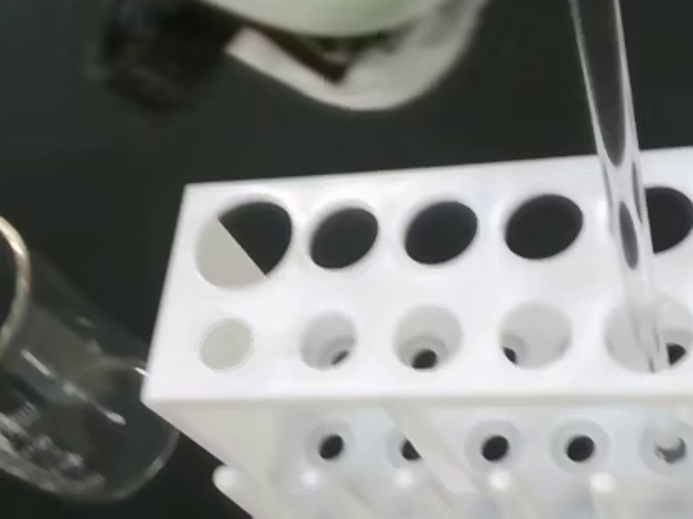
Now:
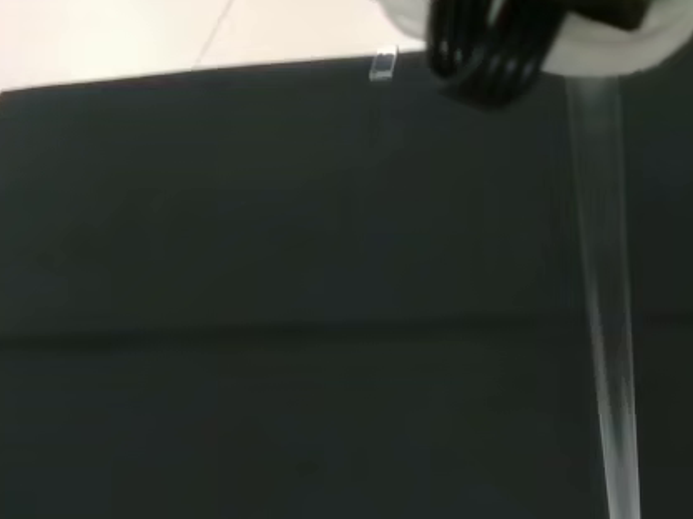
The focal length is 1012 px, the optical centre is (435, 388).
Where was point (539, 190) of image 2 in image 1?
out of view
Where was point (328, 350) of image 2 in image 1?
out of view
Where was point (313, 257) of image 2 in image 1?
out of view
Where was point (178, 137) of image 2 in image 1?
out of view
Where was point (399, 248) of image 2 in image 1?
out of view
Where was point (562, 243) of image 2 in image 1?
out of view
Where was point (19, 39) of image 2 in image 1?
out of view
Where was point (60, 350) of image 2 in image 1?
out of view
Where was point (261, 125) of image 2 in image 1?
out of view
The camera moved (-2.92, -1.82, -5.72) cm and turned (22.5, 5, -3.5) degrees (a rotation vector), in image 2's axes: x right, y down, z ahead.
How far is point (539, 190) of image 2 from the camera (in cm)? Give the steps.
Match in image 1: out of view, so can't triangulate
Depth by eye: about 66.6 cm
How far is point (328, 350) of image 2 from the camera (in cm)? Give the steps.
Match in image 1: out of view, so can't triangulate
Depth by eye: about 58.2 cm
